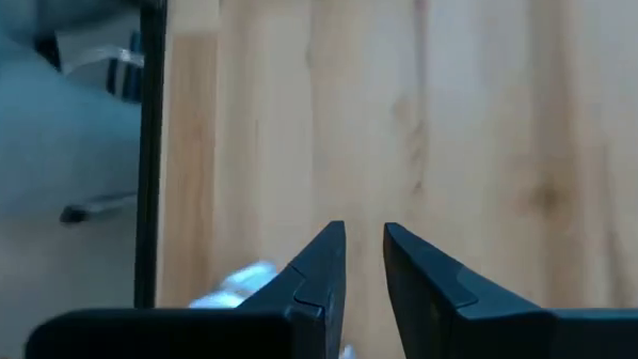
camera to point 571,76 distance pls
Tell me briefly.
Relative to the camera, point 571,76 sits at a depth of 25.7 centimetres.
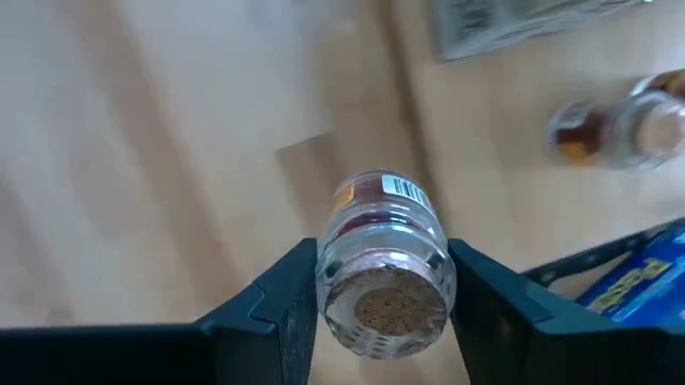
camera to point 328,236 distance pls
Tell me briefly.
Relative to the camera, point 328,236 sits at a depth of 9.2 centimetres.
